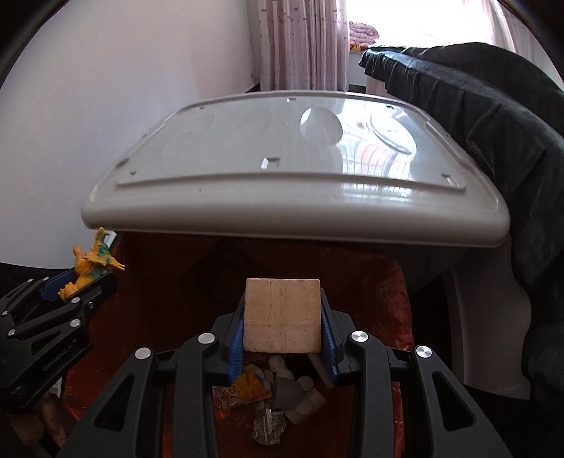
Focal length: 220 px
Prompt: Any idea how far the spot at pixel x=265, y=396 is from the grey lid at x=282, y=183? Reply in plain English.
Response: From the spot at pixel x=265, y=396 to the grey lid at x=282, y=183 it is 34.7 cm.

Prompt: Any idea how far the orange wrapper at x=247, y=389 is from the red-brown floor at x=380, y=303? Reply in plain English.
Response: From the orange wrapper at x=247, y=389 to the red-brown floor at x=380, y=303 it is 28.3 cm.

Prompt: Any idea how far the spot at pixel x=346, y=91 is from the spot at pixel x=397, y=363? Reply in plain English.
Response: From the spot at pixel x=346, y=91 to the spot at pixel x=397, y=363 it is 216.9 cm.

